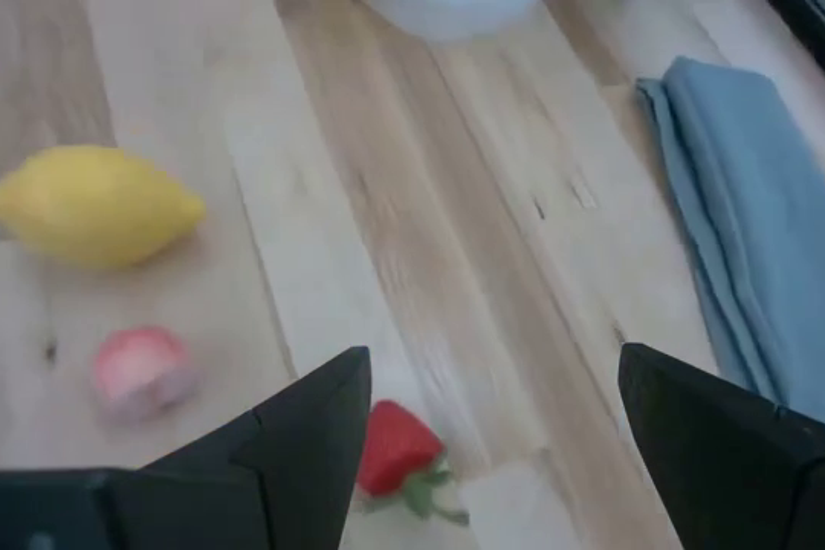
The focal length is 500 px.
how far up or down should you move the gripper, in its own frame, to line up on the lemon at pixel (90, 207)?
[A] down: 2.1 cm [B] up: 2.1 cm
[B]
Move the jaws to point at the strawberry at pixel (399, 449): how far each way?
[A] right: 2.8 cm, down: 5.6 cm [B] left: 2.8 cm, up: 5.6 cm [C] left: 2.8 cm, down: 5.6 cm [D] right: 2.8 cm, up: 5.6 cm
[C]
How much approach distance remains between the fingertips and the strawberry at pixel (399, 449)?
[A] 3.9 cm [B] 8.5 cm [C] 1.8 cm
[A]
Is the lemon at pixel (90, 207) on the gripper's right or left side?
[A] left [B] right
[A]
How far forward of the tool tip is the lemon at pixel (90, 207), along the tool axis?
[A] 10.8 cm [B] 3.6 cm [C] 2.1 cm [D] 6.2 cm
[D]
